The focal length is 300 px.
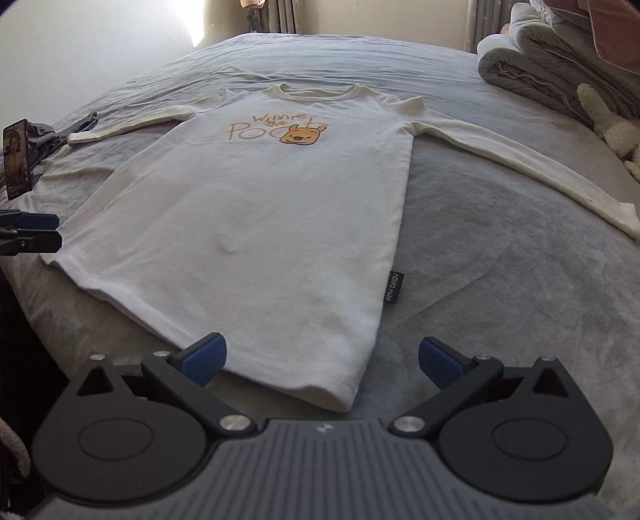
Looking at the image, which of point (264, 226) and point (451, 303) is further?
point (264, 226)

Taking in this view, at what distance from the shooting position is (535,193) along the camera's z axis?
0.261 meters

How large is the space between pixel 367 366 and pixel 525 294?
12.8 centimetres

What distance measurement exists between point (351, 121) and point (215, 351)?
35.2cm

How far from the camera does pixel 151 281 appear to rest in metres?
0.194

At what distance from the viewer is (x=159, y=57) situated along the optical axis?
58.63 inches

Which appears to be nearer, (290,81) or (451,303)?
(451,303)

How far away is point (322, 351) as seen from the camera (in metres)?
0.157

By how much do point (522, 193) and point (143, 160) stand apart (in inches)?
18.22

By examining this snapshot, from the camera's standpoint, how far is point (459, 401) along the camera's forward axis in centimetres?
6.2

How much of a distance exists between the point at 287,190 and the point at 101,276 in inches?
7.16

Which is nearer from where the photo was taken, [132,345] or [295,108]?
[132,345]

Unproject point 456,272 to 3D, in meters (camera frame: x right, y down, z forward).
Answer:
(0.094, 0.004, 0.194)

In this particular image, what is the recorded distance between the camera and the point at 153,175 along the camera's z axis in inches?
11.80

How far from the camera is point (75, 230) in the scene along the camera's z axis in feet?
0.810

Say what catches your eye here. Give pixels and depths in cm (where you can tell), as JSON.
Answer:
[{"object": "phone", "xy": [17, 158]}, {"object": "cream long-sleeved shirt", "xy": [272, 208], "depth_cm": 24.5}]

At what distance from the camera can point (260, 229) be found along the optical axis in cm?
22.8

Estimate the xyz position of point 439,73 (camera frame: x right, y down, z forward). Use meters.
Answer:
(0.313, -0.515, 0.630)
